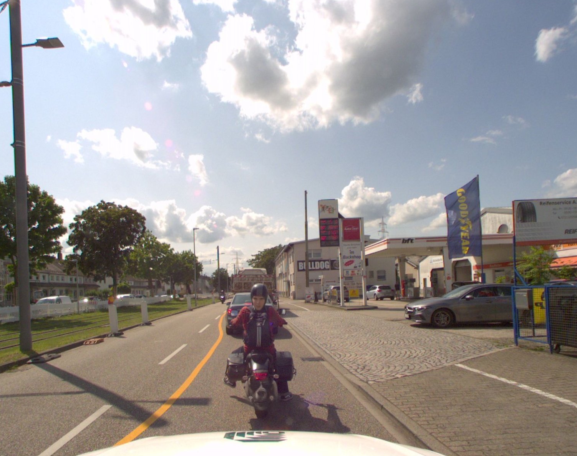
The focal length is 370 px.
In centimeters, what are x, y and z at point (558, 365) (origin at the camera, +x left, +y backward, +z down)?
(-435, -629, 223)

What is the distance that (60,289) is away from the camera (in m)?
59.8

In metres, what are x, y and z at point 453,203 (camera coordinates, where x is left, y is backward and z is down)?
(-7.31, -18.18, -0.98)

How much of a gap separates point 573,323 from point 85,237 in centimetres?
4232

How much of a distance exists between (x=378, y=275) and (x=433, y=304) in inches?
1953

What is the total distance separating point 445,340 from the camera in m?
9.48

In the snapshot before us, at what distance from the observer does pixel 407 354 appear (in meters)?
7.84

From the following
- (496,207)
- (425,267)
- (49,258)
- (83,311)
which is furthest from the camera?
(425,267)

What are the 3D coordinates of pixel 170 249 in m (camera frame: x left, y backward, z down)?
(19.15, -58.37, 3.41)

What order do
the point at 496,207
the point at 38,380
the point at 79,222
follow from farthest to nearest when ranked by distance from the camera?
the point at 79,222 > the point at 496,207 > the point at 38,380

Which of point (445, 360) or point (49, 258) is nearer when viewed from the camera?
point (445, 360)

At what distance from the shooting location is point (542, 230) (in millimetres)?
8987

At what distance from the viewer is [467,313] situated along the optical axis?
40.7ft

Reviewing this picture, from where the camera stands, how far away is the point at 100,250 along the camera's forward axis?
37331 millimetres

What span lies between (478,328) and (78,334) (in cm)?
1473

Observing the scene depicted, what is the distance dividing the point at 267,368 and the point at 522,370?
4.43m

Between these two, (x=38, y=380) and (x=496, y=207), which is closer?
(x=38, y=380)

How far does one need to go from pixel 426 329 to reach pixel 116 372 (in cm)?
937

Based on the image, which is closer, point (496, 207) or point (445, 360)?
point (445, 360)

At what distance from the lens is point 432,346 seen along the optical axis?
28.3ft

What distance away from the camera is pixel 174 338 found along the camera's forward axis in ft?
38.7

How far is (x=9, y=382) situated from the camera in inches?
243

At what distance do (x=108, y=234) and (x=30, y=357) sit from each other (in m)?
31.3
